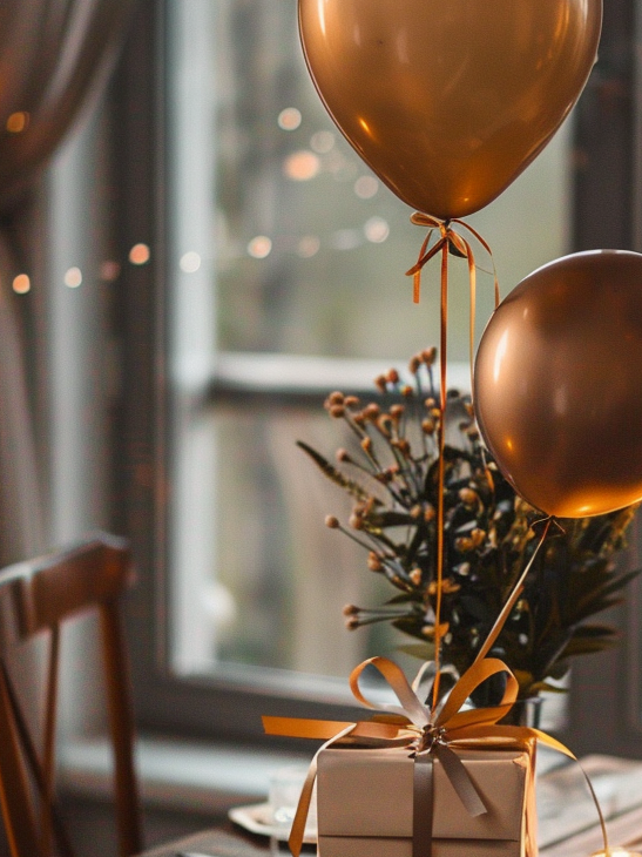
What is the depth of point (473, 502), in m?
1.43
